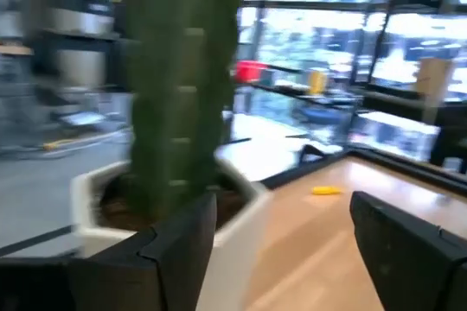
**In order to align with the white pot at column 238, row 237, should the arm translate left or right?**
Left.

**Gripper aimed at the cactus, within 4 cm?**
No

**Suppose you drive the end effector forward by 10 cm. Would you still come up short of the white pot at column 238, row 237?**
No

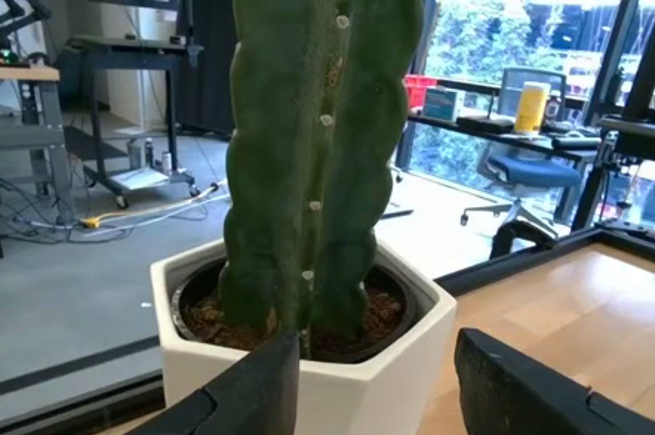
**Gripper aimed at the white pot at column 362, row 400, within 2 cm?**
No

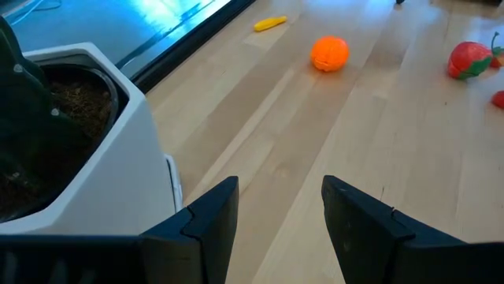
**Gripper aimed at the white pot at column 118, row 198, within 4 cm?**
No

